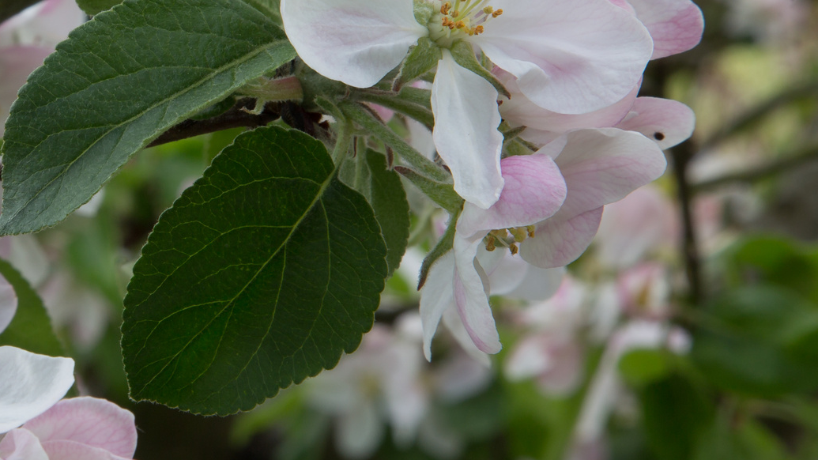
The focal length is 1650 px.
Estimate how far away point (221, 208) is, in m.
0.217
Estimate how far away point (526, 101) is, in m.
0.218
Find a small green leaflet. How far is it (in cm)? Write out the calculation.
Pixel: (124, 95)
Edges: (4, 182), (247, 5)
Size in the image = √((247 - 4)² + (182 - 5)²) = 301 px
True size ≈ 3.9 cm
Distance from the camera = focal length × true size / size in the image = 1650 × 3.9 / 301 = 21.4 cm
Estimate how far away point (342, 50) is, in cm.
20.6
